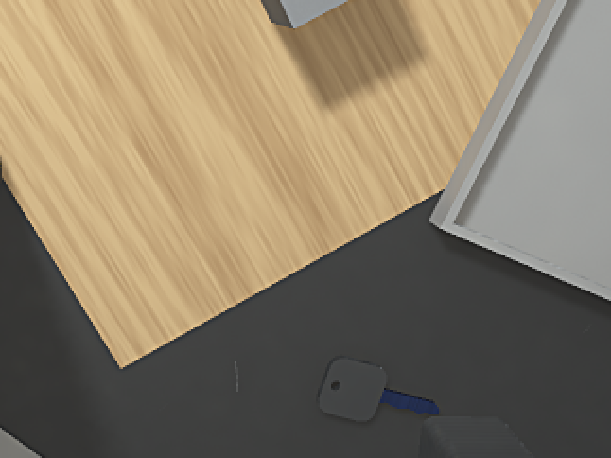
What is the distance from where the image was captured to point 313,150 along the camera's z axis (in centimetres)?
39.9

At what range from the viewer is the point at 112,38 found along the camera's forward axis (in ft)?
1.22

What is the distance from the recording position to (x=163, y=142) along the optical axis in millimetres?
386

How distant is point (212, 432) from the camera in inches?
16.52

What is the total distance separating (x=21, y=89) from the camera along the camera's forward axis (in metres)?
0.37

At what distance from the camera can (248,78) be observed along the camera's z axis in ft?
1.27
